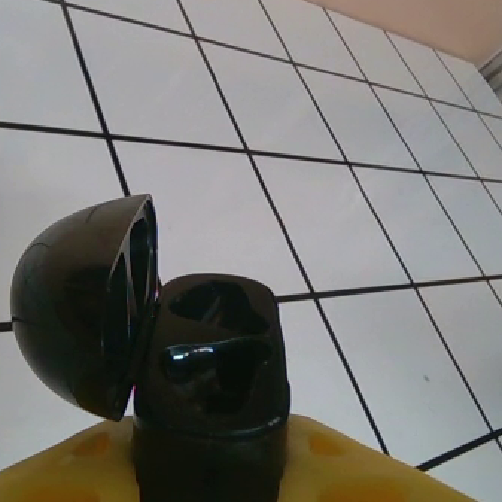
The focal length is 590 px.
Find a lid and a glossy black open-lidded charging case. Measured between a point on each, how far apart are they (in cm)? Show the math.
Lid: at (84, 289), depth ≈ 7.1 cm
Glossy black open-lidded charging case: at (105, 332), depth ≈ 6.8 cm
Difference in the image plane ≈ 0.6 cm
Depth difference = 7.1 - 6.8 = 0.3 cm
Distance = sqrt(difference in the image plane^2 + depth difference^2) = sqrt(0.6^2 + 0.3^2) = 0.7 cm
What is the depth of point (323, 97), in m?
0.465
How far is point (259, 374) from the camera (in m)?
0.077
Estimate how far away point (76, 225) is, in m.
0.085
